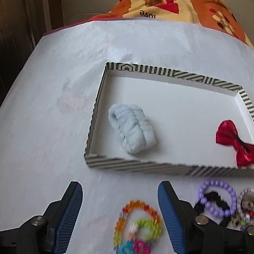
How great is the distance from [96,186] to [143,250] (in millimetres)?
107

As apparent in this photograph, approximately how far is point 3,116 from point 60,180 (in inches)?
7.44

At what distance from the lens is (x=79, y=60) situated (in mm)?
420

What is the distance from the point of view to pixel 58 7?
0.665 metres

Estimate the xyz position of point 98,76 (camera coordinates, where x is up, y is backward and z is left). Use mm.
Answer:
(112, -388, 62)

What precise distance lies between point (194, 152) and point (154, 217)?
130mm

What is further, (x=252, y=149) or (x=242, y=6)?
(x=242, y=6)

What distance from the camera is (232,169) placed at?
235 millimetres

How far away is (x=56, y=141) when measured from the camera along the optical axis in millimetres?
276

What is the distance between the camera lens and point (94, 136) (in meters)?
0.272

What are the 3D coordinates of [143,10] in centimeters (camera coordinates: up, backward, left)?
(36.7, -48.5, -5.4)

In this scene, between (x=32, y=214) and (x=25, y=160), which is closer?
(x=32, y=214)

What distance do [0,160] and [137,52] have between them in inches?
15.31

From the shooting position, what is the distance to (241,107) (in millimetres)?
372

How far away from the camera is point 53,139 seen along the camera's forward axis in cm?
27.9

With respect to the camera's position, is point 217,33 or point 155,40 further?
point 217,33

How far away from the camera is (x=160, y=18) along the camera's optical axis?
0.495 meters
